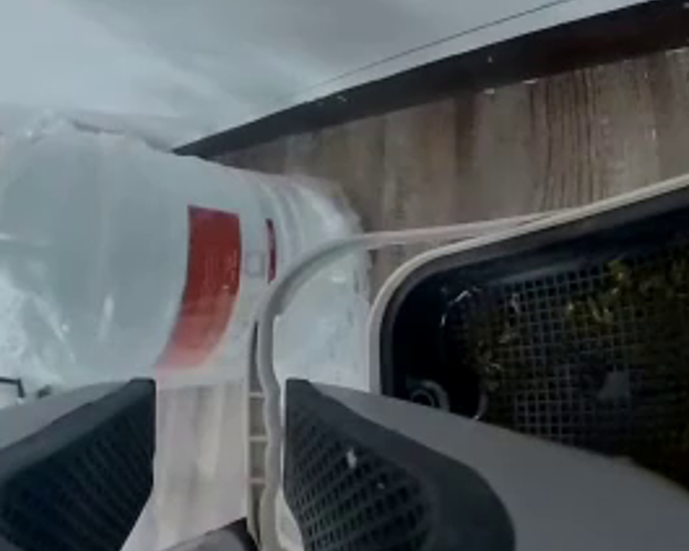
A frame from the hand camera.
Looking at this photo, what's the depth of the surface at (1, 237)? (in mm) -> 223 millimeters
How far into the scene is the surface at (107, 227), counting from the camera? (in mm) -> 279 millimeters
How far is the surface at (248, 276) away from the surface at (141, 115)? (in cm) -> 36.5 centimeters
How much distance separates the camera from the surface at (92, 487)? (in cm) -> 7.7 centimeters
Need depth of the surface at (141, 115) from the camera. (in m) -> 0.526 meters
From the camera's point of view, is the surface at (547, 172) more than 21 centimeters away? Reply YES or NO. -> YES
